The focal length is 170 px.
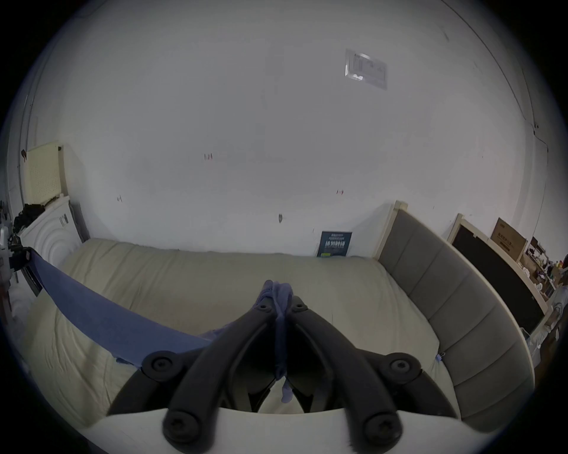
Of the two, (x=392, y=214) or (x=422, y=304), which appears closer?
(x=422, y=304)

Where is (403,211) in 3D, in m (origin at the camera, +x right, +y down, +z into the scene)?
(0.596, -0.079, 0.705)

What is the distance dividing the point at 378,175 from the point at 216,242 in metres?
0.897

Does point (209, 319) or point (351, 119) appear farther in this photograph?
point (351, 119)

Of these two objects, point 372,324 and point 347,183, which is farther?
point 347,183

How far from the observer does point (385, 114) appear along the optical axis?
1.910 ft

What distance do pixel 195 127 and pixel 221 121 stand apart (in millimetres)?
123

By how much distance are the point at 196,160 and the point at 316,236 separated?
27.26 inches

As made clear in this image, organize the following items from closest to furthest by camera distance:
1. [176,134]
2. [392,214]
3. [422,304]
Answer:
[422,304] → [176,134] → [392,214]

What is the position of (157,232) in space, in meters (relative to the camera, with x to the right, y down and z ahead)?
(-0.722, 0.028, 0.782)

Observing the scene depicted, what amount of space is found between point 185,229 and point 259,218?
404mm

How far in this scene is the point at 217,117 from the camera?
0.572 m

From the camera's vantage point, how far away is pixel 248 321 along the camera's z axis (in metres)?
0.077

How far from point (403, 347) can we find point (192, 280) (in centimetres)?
83.1

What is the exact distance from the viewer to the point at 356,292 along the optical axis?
626mm

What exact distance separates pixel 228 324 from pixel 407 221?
2.788 feet

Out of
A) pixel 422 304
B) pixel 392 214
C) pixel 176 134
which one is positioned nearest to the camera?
pixel 422 304

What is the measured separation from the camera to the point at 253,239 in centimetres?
84.4

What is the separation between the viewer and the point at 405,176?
72.5 centimetres

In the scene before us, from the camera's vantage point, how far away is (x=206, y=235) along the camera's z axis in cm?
81.4

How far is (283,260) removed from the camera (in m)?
0.811

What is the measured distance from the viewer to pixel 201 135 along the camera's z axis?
59.9 cm

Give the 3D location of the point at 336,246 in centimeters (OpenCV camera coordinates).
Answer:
(28.7, 10.4, 89.7)
